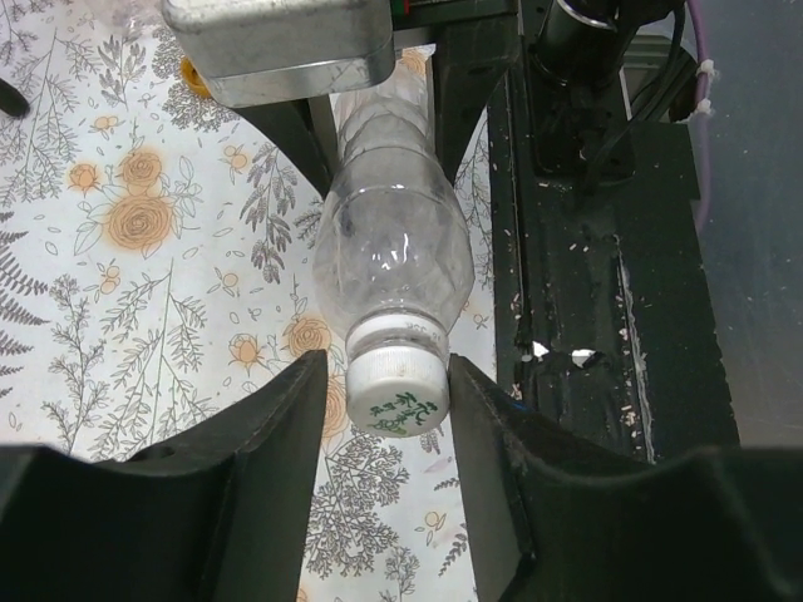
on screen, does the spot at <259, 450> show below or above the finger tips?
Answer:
Below.
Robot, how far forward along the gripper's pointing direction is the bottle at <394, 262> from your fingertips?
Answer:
Approx. 2.9 cm.
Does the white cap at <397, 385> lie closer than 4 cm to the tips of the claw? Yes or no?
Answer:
Yes.
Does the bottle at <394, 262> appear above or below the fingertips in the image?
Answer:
Above.
